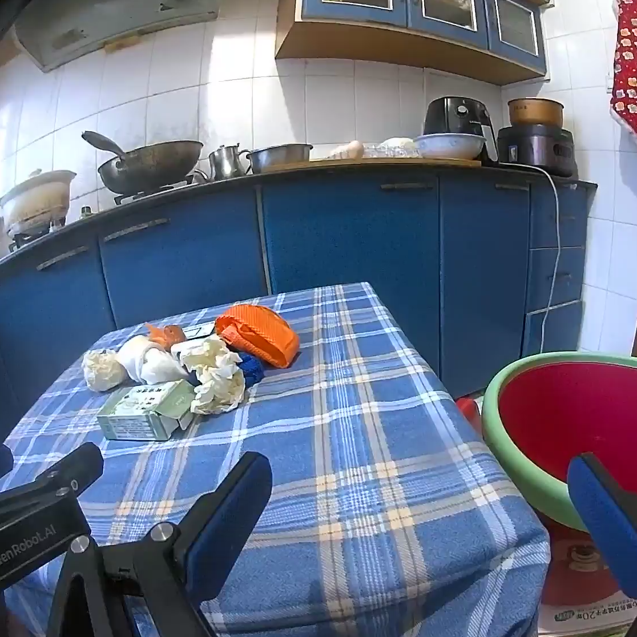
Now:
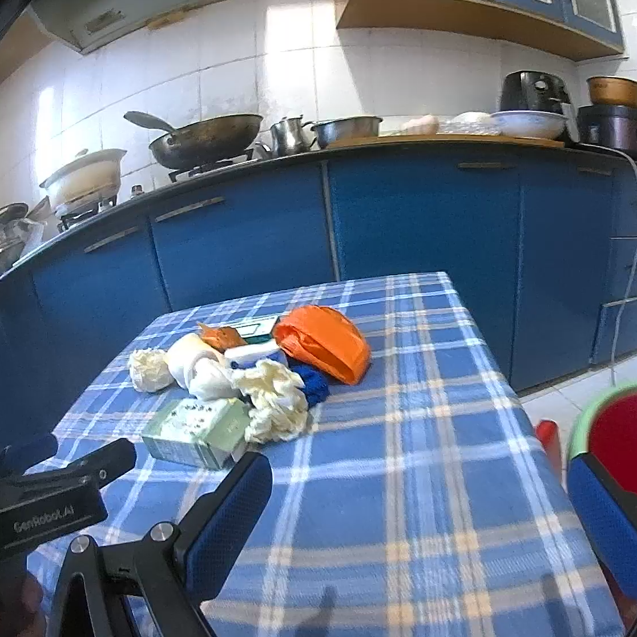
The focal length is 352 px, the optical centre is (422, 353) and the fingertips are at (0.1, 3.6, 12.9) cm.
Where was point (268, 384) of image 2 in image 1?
[211, 360]
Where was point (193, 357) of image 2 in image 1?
[143, 348]
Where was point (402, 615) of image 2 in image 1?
[331, 532]
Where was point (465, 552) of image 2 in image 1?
[385, 478]
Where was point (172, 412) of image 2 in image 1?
[125, 396]
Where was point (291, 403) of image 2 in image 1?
[231, 372]
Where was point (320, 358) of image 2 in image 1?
[256, 344]
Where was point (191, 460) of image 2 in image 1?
[142, 434]
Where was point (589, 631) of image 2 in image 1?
[511, 535]
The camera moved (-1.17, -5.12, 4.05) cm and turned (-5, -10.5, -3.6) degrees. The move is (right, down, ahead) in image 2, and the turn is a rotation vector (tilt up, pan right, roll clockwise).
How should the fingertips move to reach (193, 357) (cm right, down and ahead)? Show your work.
Match in image 1: (143, 348)
Lens distortion: too large to triangulate
Depth ≈ 27.8 cm
Right of the camera ≈ -21.4 cm
Down from the camera ≈ 0.3 cm
From the fingertips = (right, down, depth) − fingertips = (-21.4, 0.3, 27.8) − (0.1, 3.6, 12.9) = (-21.5, -3.3, 14.9) cm
Between the fingers? no
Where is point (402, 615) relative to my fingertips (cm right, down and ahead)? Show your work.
Match in image 1: (331, 532)
Lens distortion: too large to triangulate
Depth ≈ 13.8 cm
Right of the camera ≈ -1.0 cm
Down from the camera ≈ 12.9 cm
From the fingertips = (right, down, depth) − fingertips = (-1.0, 12.9, 13.8) − (0.1, 3.6, 12.9) = (-1.1, 9.3, 0.9) cm
Between the fingers? no
